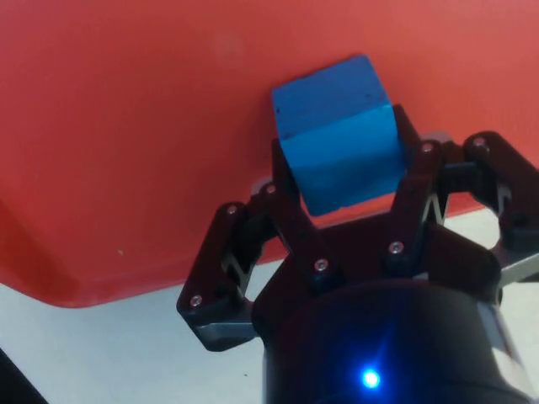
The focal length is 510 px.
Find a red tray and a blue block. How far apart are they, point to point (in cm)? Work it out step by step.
Red tray: at (125, 126), depth ≈ 27.7 cm
Blue block: at (339, 147), depth ≈ 20.5 cm
Difference across the image ≈ 10.8 cm
Depth difference = 27.7 - 20.5 = 7.2 cm
Straight-line distance = sqrt(difference across the image^2 + depth difference^2) = sqrt(10.8^2 + 7.2^2) = 13.0 cm
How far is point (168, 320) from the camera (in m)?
0.393
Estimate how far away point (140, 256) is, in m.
0.343
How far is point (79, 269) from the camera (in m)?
0.348
